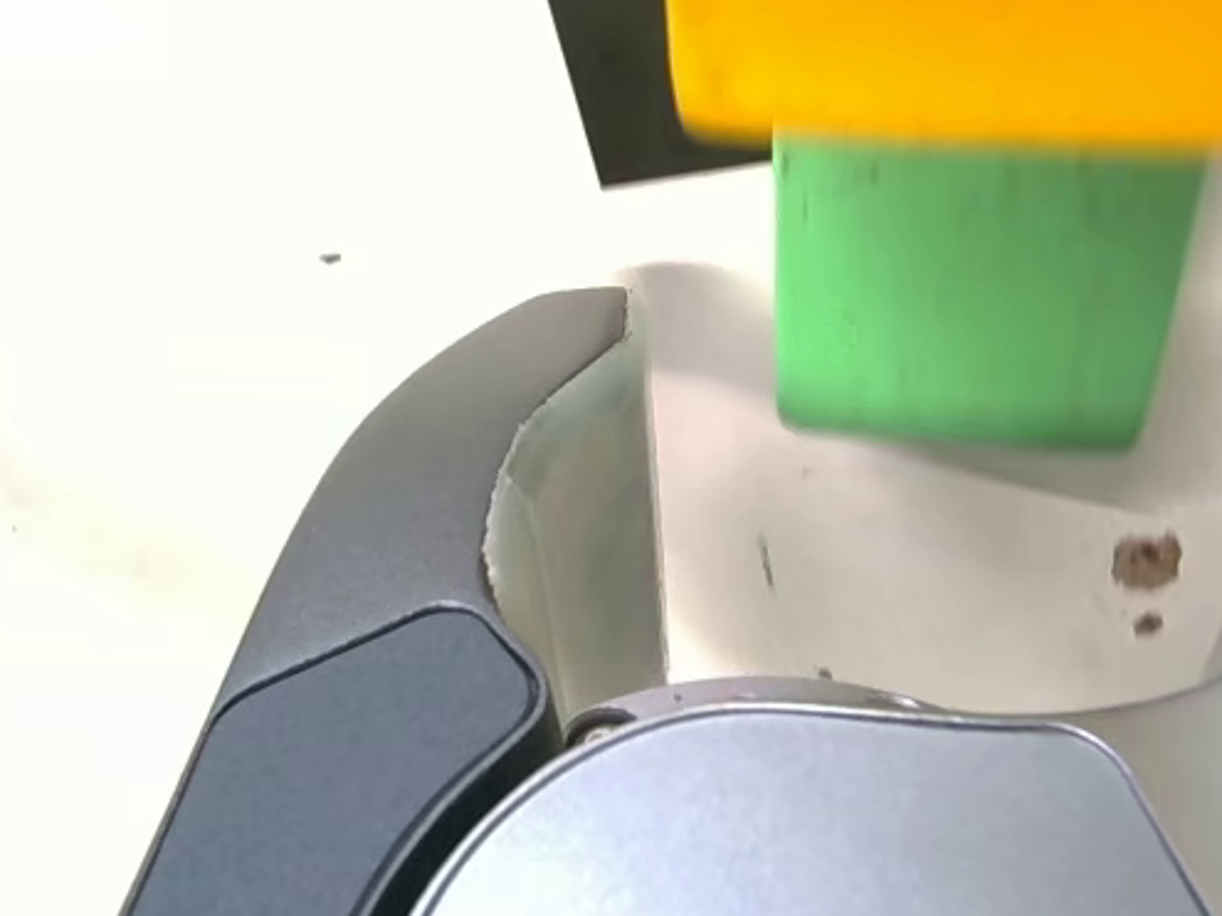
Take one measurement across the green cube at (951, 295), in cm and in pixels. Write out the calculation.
Actual size ≈ 4.1 cm
Edge pixels: (776, 288), (1175, 304)
Apparent size = √((1175 - 776)² + (304 - 288)²) = 399 px
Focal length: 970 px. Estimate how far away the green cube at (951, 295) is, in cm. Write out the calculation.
Depth = focal length × actual size / apparent size = 970 × 4.1 / 399 = 10.0 cm
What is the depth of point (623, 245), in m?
0.152
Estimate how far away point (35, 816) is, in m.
0.344
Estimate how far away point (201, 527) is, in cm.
22.1
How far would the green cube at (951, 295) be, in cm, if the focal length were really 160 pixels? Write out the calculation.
Depth = focal length × actual size / apparent size = 160 × 4.1 / 399 = 1.6 cm
